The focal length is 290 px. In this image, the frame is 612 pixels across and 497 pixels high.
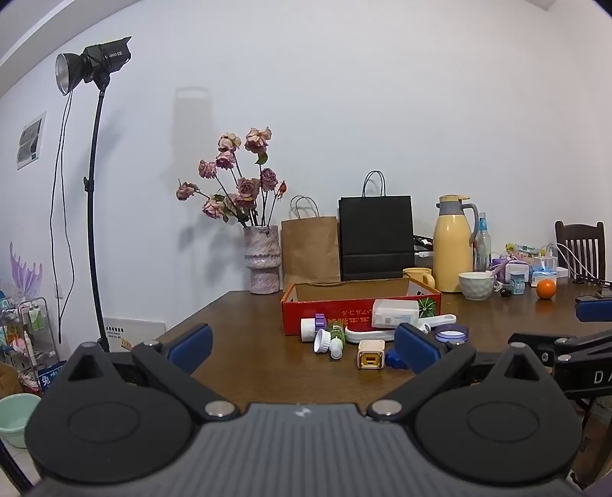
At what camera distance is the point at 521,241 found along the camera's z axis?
3.306 ft

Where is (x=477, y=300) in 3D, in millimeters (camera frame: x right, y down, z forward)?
(487, 129, 694)

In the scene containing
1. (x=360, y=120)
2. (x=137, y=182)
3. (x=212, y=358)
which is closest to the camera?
(x=212, y=358)

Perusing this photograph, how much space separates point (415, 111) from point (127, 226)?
4.496 feet

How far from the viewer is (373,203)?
956mm

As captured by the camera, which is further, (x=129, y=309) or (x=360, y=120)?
(x=129, y=309)

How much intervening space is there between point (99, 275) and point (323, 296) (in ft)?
3.80

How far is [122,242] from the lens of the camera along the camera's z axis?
45.23 inches

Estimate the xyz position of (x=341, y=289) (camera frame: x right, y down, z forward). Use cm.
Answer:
(10.0, 9.3, 76.9)

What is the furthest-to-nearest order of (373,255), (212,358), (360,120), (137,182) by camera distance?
1. (137,182)
2. (360,120)
3. (373,255)
4. (212,358)

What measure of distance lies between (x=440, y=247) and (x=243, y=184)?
2.168ft

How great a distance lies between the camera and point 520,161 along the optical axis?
3.222ft

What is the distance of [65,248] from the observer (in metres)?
1.18

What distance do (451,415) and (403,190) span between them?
108.9cm

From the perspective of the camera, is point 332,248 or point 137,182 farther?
point 137,182

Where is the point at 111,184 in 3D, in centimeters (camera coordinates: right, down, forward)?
(-94.7, -34.7, 113.5)

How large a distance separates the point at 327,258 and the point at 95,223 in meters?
1.16

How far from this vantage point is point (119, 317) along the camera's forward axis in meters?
1.18

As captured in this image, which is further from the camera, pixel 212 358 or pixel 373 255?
pixel 373 255

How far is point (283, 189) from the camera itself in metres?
0.86

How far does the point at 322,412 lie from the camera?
6.0 centimetres

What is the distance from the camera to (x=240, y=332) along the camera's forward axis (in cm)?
59.4

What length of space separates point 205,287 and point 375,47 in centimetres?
129.3
